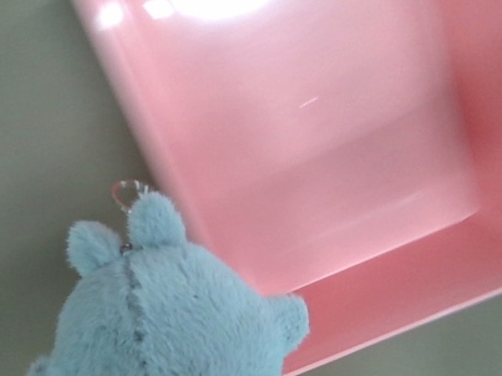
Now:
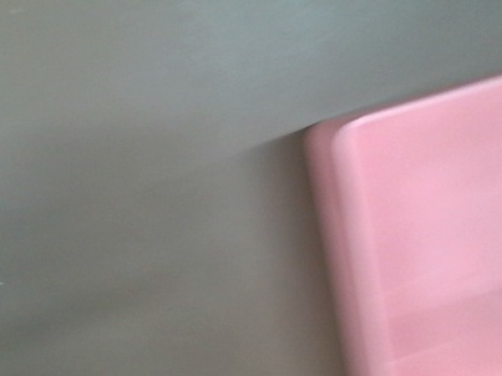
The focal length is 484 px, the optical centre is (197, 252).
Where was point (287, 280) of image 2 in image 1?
[120, 154]
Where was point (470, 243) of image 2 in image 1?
[322, 83]
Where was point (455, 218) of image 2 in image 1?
[297, 55]
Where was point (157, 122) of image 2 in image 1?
out of view
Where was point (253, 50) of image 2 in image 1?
out of view
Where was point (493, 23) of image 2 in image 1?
out of view
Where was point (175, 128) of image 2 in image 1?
out of view
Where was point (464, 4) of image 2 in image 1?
out of view
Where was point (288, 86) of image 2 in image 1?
out of view
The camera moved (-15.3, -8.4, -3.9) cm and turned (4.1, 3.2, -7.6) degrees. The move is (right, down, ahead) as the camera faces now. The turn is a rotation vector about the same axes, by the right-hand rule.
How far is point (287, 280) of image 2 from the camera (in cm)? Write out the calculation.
In image 1: (120, 154)
Lens distortion: small
With the camera's turn undone = (120, 154) rotated by (-4.1, -3.2, 7.6) degrees = (105, 178)
Disparity in x = 105 - 287 = -182 px
Pixels from centre = 105 - 197 = -92 px
Depth = (focal length * move right - pixels from centre * move ahead) / disparity = (484 * (-15.3) - (-92) * (-3.9)) / (-182) = (-7405.2 - 358.8) / (-182) = -7764 / (-182) = 42.7 cm
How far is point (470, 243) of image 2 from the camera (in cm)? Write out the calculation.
In image 1: (322, 83)
Lens distortion: small
With the camera's turn undone = (322, 83) rotated by (-4.1, -3.2, 7.6) degrees = (310, 138)
Disparity in x = 310 - 470 = -160 px
Pixels from centre = 310 - 197 = 113 px
Depth = (focal length * move right - pixels from centre * move ahead) / disparity = (484 * (-15.3) - 113 * (-3.9)) / (-160) = (-7405.2 - (-440.7)) / (-160) = -6964.5 / (-160) = 43.5 cm
